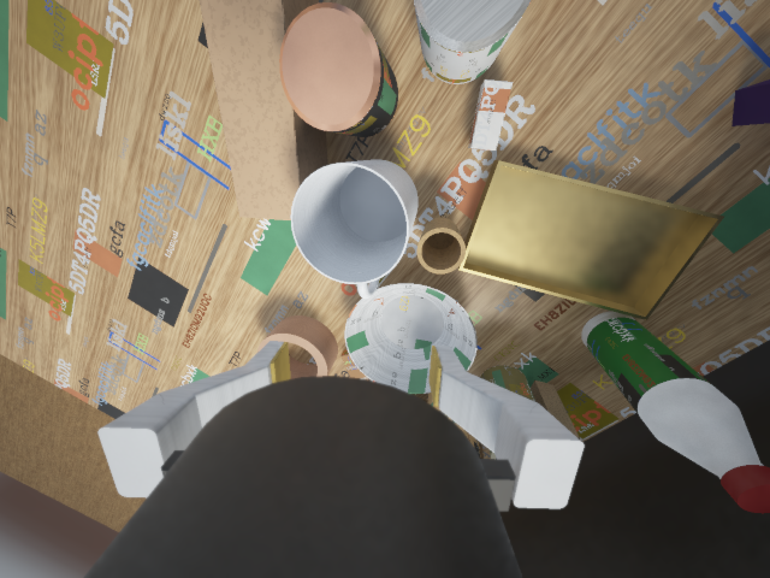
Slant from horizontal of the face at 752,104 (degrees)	90
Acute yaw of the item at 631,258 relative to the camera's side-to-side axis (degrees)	13
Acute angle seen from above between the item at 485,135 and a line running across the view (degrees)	84
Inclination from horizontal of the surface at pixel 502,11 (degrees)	0
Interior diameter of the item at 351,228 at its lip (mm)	92
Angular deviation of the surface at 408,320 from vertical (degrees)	90
